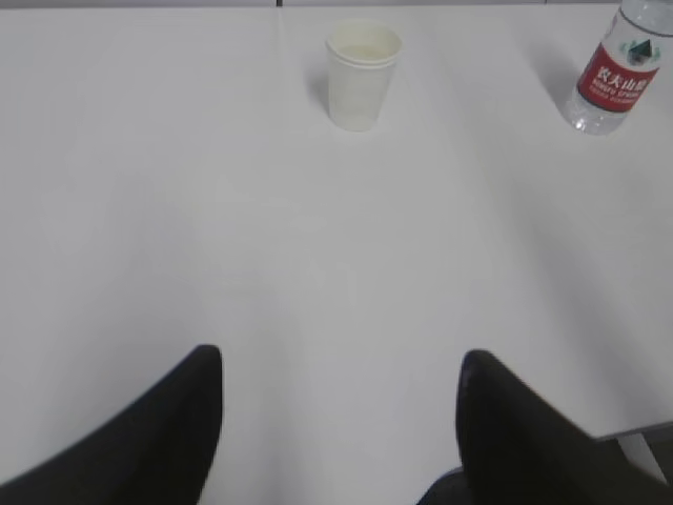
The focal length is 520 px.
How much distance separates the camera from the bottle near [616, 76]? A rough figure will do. 20 inches.
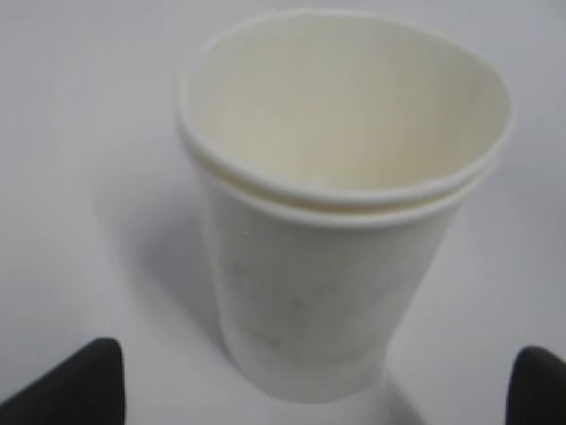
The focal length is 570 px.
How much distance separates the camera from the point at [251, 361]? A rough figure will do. 6 inches.
